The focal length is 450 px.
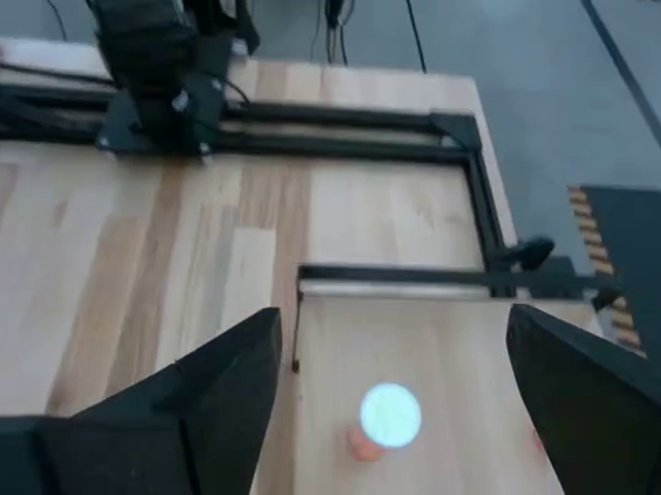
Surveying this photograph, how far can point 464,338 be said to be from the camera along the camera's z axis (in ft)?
0.896

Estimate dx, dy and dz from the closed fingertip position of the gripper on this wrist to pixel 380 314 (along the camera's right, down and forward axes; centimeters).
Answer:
(1.5, 2.3, 16.9)

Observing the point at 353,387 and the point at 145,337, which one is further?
the point at 145,337

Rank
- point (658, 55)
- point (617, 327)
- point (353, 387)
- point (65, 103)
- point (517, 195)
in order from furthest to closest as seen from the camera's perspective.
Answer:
point (658, 55), point (517, 195), point (617, 327), point (65, 103), point (353, 387)

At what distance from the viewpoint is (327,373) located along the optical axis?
0.839 feet

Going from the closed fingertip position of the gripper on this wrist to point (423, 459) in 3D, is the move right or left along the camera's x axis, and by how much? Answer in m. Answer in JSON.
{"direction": "right", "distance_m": 0.034}

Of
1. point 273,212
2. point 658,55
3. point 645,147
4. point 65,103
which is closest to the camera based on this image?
point 273,212

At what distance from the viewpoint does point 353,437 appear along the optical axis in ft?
0.760

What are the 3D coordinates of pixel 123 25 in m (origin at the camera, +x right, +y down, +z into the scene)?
(-0.181, -0.195, 0.397)

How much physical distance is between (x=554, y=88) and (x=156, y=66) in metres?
2.207

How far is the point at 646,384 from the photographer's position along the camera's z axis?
0.063 m

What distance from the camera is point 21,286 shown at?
0.426 m

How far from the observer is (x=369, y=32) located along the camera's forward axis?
218.6 centimetres

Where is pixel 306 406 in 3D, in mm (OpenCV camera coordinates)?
(-13, 87, 245)

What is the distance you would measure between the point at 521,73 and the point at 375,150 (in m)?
2.011

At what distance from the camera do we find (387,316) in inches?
10.91

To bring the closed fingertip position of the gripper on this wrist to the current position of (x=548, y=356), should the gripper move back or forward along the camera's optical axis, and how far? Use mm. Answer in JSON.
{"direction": "back", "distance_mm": 24}

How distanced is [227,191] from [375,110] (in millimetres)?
215

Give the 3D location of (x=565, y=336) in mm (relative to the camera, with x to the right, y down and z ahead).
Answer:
(45, 17, 83)

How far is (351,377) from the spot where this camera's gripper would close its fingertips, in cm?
15.7

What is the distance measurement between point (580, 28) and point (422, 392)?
9.648ft

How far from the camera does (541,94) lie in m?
2.097

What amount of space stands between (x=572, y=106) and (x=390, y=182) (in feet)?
6.475

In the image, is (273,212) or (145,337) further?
(273,212)

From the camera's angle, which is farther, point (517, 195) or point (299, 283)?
point (517, 195)

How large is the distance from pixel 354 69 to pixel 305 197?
242mm

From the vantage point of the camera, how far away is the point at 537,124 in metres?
1.972
